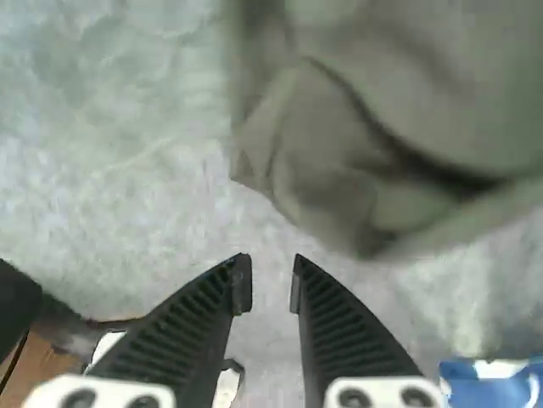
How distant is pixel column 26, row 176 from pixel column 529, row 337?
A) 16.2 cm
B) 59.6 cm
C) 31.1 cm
C) 31.1 cm
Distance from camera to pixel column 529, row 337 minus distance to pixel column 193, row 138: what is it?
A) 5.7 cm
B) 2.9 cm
A) 5.7 cm
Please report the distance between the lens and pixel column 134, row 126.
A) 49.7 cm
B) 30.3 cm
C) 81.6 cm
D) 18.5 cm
D) 18.5 cm
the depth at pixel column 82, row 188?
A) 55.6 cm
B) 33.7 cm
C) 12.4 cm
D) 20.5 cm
D) 20.5 cm
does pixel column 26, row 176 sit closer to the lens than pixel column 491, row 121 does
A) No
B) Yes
A) No
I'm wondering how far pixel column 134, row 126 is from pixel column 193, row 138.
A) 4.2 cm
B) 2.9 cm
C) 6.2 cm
B) 2.9 cm
